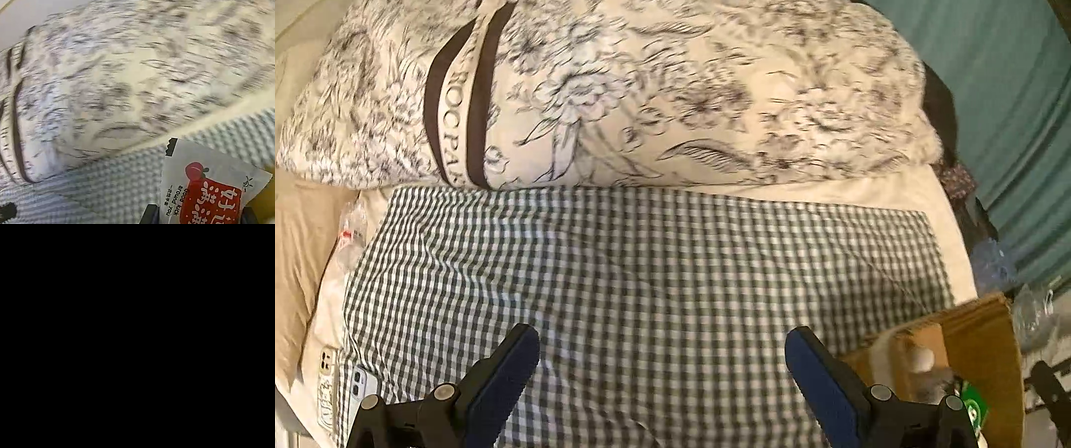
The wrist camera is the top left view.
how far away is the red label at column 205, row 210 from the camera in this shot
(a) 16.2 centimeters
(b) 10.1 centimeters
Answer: (b) 10.1 centimeters
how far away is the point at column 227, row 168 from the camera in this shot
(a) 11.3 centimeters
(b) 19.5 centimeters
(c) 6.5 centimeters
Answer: (a) 11.3 centimeters
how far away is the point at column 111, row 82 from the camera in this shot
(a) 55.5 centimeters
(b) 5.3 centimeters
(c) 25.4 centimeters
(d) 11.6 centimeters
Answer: (a) 55.5 centimeters
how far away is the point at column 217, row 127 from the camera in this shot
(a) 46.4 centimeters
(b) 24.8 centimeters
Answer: (a) 46.4 centimeters
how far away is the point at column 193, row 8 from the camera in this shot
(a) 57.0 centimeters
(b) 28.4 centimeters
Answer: (a) 57.0 centimeters
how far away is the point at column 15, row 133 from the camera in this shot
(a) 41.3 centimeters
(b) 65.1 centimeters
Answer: (b) 65.1 centimeters
